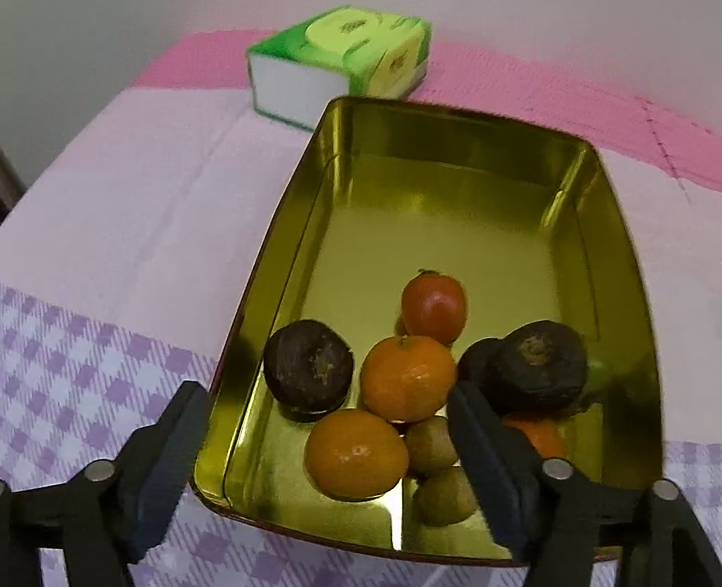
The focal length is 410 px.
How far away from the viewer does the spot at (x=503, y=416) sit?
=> roughly 15.4 centimetres
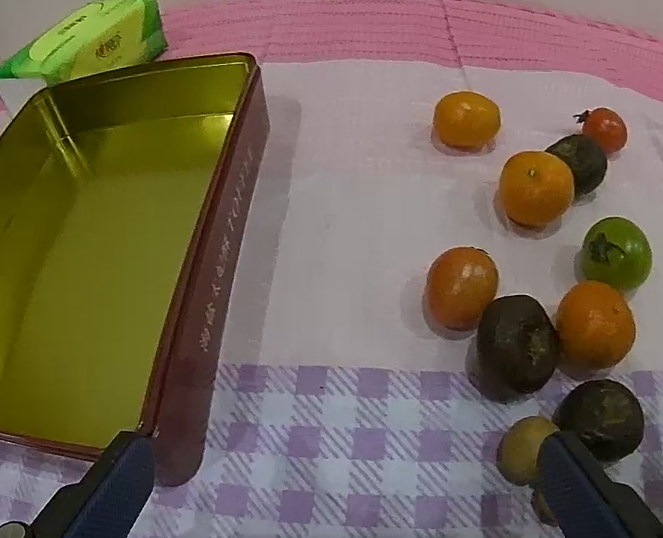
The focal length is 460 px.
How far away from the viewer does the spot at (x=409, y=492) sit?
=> roughly 15.6 centimetres
